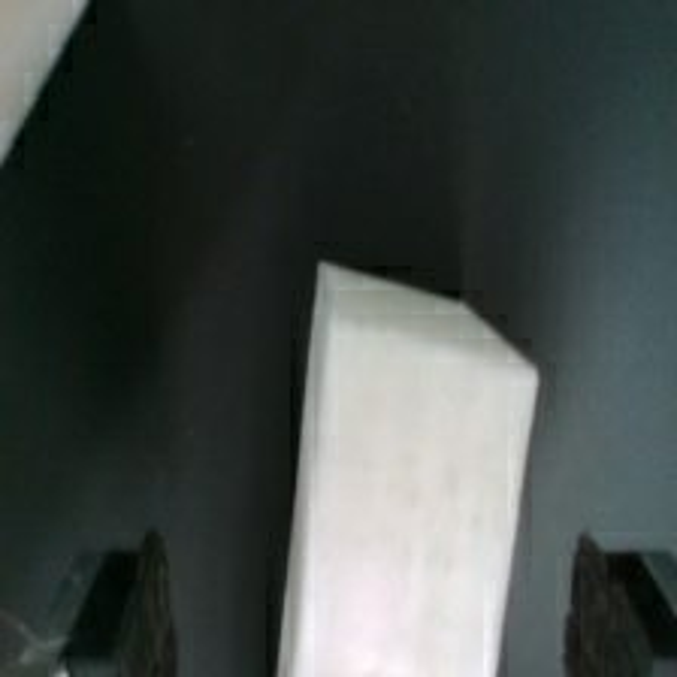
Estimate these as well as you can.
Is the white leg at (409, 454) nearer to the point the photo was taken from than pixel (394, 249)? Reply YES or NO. YES.
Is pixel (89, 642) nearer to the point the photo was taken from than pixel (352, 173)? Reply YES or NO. YES.
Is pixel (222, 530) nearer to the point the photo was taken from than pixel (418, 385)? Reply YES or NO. NO.
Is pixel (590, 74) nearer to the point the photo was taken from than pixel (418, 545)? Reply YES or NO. NO.
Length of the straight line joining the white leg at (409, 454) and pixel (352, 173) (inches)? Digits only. 1.7
